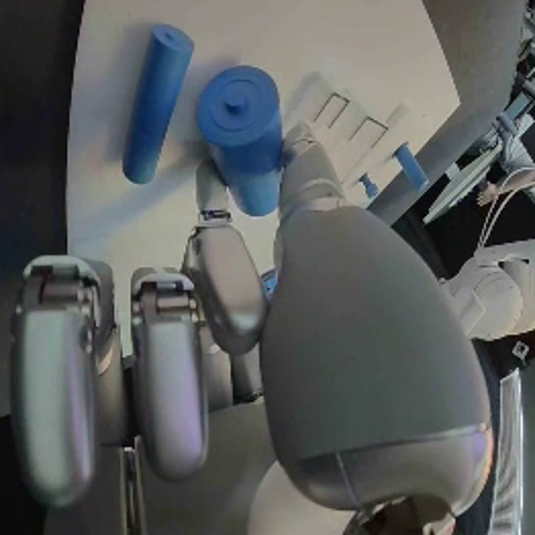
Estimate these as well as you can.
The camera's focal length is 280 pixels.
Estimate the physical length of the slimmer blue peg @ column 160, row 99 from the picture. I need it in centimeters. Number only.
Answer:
5.1
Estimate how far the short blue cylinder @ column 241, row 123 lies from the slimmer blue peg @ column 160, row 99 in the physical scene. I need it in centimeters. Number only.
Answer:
3.0
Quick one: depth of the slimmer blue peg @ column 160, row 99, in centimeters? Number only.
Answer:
8.1
